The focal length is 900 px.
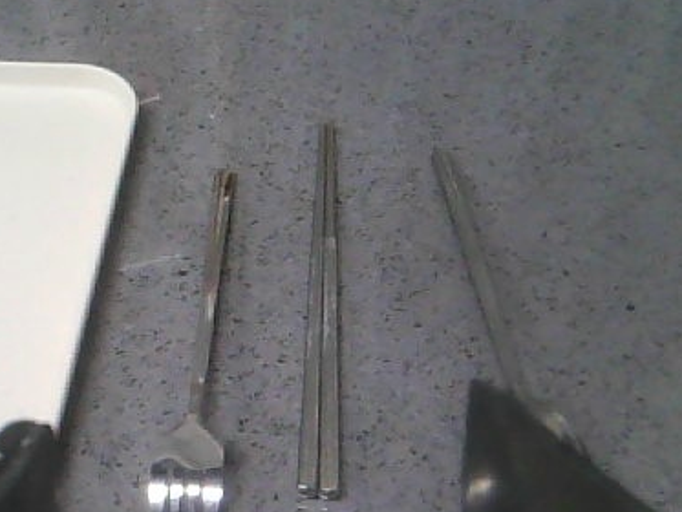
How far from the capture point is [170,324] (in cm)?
34.7

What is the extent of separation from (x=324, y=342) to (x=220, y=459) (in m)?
0.060

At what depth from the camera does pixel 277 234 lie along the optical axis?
1.243 ft

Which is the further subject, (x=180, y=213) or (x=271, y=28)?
(x=271, y=28)

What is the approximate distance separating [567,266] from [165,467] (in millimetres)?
179

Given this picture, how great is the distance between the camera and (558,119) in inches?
17.08

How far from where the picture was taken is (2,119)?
0.415m

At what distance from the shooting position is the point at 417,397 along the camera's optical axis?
13.06 inches

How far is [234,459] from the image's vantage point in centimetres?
31.2

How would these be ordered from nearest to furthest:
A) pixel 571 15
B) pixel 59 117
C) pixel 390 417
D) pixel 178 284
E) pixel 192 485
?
pixel 192 485, pixel 390 417, pixel 178 284, pixel 59 117, pixel 571 15

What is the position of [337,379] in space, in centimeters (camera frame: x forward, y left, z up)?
(33.3, 0.2, -4.5)

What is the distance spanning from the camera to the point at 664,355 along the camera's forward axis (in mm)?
349

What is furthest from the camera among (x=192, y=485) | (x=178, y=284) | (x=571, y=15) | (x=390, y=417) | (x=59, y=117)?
(x=571, y=15)

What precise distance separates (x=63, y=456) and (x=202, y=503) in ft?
0.173

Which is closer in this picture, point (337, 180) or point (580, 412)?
point (580, 412)

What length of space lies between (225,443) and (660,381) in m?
0.159

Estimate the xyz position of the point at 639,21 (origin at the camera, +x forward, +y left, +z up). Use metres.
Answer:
(0.487, -0.154, 0.123)

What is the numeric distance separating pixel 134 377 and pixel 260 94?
17.0 centimetres

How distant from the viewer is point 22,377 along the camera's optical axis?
32.4cm

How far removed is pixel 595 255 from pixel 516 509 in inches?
11.53

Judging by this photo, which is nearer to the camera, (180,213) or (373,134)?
(180,213)

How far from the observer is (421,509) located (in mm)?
305

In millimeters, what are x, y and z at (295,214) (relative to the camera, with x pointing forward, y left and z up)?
(387, 20, 18)
